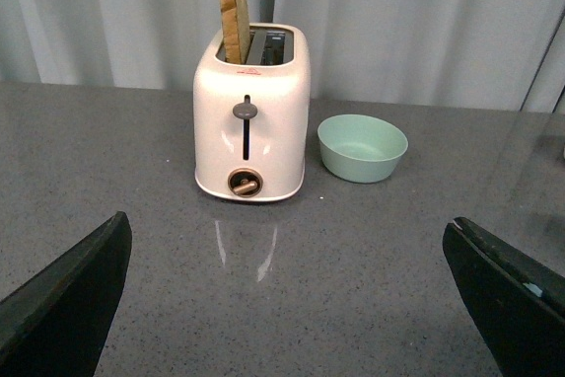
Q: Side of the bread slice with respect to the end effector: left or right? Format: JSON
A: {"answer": "left"}
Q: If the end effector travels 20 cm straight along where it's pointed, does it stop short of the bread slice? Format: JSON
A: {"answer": true}
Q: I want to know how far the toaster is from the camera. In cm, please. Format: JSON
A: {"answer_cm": 38.2}
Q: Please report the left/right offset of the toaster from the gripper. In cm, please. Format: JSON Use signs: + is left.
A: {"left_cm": 0.7}
